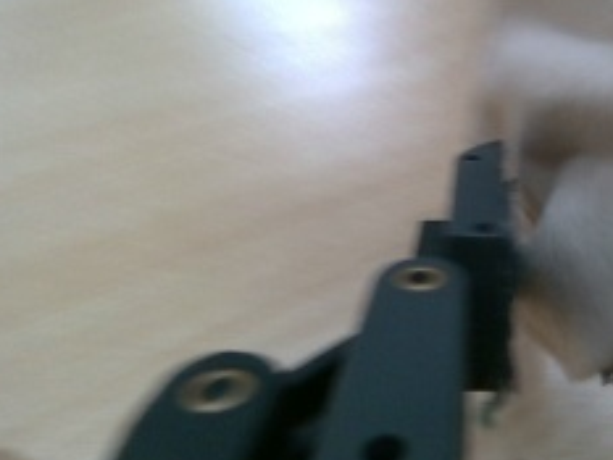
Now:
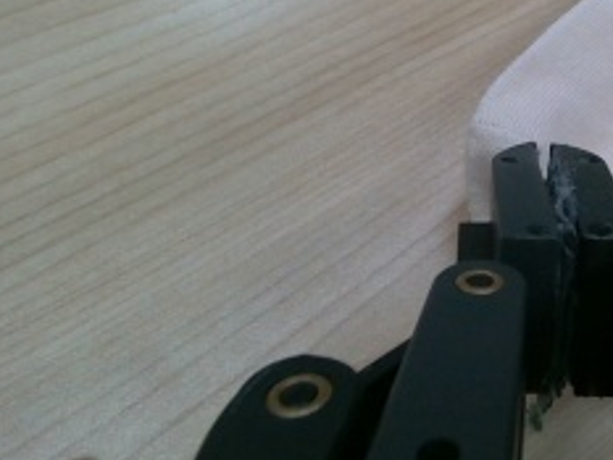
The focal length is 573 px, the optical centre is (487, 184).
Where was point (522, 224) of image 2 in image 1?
on the gripper
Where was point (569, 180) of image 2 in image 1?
moved
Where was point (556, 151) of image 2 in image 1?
moved
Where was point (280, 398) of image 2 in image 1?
on the gripper
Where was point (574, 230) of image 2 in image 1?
on the gripper
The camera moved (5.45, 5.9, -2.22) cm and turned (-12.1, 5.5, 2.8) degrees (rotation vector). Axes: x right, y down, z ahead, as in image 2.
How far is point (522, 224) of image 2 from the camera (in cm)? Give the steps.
In image 1: it moves with the camera, so can't triangulate
Depth by eye ≈ 8.4 cm
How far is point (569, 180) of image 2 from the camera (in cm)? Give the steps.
In image 1: it moved, so can't triangulate
Depth by eye ≈ 9.6 cm
